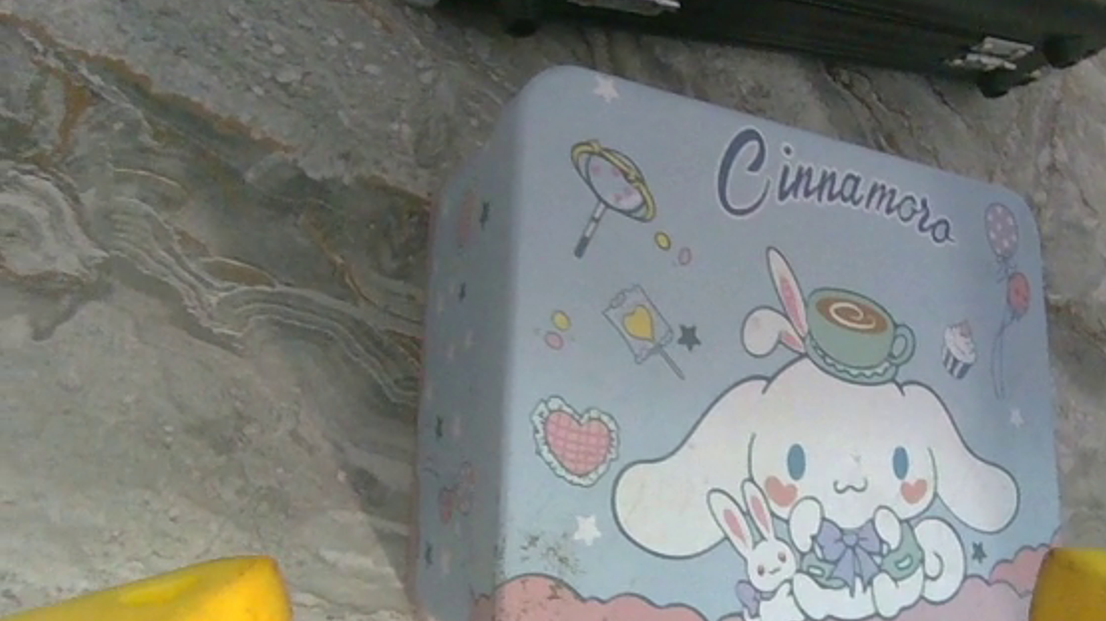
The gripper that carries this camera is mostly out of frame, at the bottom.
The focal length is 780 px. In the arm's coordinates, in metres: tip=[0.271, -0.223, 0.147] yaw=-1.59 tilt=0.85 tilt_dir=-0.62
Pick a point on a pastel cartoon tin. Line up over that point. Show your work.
Pastel cartoon tin: pixel (738, 418)
Going straight down, the gripper lands at: (475, 558)
Gap right in the image ≈ 0.057 m
Gap up in the image ≈ 0.027 m
Image right, in the arm's axes = (cos(yaw), sin(yaw)) = (cos(-1.59), sin(-1.59)) = (-0.019, -1.000)
Image up, in the arm's axes = (-sin(yaw), cos(yaw)) = (1.000, -0.019)
Move = gap right × image right + gap up × image up = 0.057 × (-0.019, -1.000) + 0.027 × (1.000, -0.019) = (0.026, -0.058) m
Target = tip + move = (0.271, -0.223) + (0.026, -0.058) = (0.297, -0.281) m
Length of the move = √(0.026² + (-0.058)²) = 0.064 m
Lined up already (within 0.02 m)? 0.064 ≥ 0.02, so no
